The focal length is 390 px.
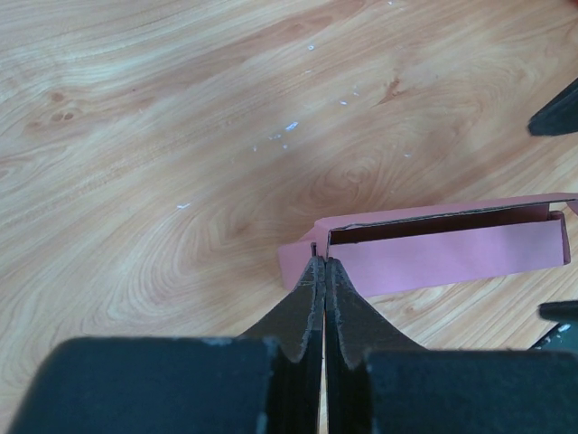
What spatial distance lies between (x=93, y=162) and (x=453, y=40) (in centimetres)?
24.7

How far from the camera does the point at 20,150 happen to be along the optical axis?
8.36 inches

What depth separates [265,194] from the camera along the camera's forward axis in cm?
23.3

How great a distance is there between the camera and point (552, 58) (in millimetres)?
285

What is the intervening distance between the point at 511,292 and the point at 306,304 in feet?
0.730

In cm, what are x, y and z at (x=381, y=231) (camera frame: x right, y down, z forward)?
(4.2, 0.6, 17.2)

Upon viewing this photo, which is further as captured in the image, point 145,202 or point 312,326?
point 145,202

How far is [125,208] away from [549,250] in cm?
21.6

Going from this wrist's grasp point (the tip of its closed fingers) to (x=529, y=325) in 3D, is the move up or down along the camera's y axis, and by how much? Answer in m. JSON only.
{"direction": "down", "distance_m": 0.058}

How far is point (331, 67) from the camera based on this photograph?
0.249 metres

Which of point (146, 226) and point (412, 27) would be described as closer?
point (146, 226)

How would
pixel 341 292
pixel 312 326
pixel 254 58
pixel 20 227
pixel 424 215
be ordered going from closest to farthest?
pixel 312 326, pixel 341 292, pixel 424 215, pixel 20 227, pixel 254 58

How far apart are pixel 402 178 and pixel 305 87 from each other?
0.278 ft

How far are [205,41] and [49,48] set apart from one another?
0.081 m

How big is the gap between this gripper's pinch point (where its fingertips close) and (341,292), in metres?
0.042

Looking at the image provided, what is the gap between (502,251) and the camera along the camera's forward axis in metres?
0.166

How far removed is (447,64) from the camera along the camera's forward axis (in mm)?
266

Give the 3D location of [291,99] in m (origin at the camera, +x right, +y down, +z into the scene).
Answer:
(0.002, -0.073, 0.242)

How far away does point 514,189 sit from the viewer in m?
0.267

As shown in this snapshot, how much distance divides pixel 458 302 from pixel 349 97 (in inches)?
6.03

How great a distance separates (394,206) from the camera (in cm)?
24.8

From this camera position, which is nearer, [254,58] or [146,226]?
[146,226]

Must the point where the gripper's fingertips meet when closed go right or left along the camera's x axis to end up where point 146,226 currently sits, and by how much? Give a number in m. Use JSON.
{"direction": "left", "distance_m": 0.090}

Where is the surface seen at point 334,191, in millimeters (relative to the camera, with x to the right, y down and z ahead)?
(29, -16, 241)

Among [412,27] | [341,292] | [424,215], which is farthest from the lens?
[412,27]

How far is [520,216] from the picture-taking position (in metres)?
0.181

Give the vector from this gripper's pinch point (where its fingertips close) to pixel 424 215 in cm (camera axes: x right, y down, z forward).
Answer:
(4.5, -1.9, 1.7)
